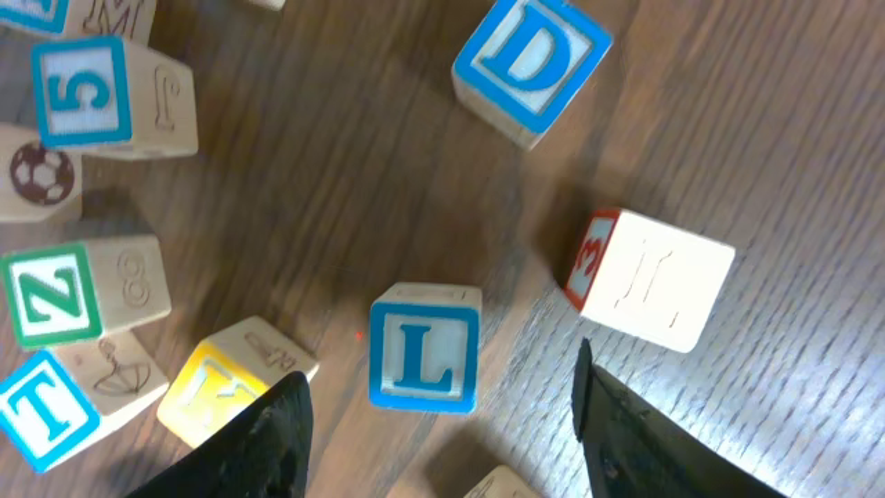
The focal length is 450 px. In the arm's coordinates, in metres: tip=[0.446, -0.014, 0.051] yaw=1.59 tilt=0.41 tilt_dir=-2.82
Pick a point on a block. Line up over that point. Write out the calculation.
Block: at (535, 47)
Going straight down, the gripper lands at: (450, 371)
Gap right in the image ≈ 0.022 m
Gap up in the image ≈ 0.085 m
Image right, in the arm's axes = (cos(yaw), sin(yaw)) = (cos(1.59), sin(1.59)) = (-0.019, 1.000)
Image up, in the arm's axes = (-sin(yaw), cos(yaw)) = (-1.000, -0.019)
Move = gap right × image right + gap up × image up = 0.022 × (-0.019, 1.000) + 0.085 × (-1.000, -0.019) = (-0.085, 0.020) m
New position = tip + move = (0.446, -0.014) + (-0.085, 0.020) = (0.361, 0.006) m
Distance to move = √((-0.085)² + 0.020²) = 0.087 m
Already lined up (within 0.02 m)? 0.087 ≥ 0.02, so no
